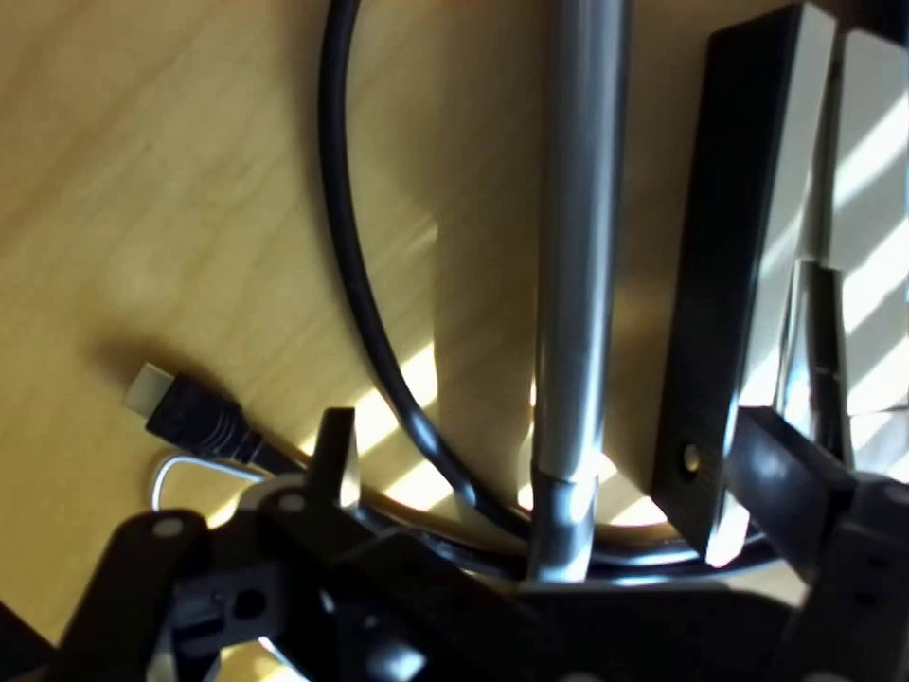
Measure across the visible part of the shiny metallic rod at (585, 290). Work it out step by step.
True size ≈ 1.9 cm
Edges: (539, 288), (612, 292)
Size in pixels = √((612 - 539)² + (292 - 288)²) = 73 px
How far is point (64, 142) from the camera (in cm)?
19.2
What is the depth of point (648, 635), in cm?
8.8
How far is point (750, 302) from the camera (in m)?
0.175
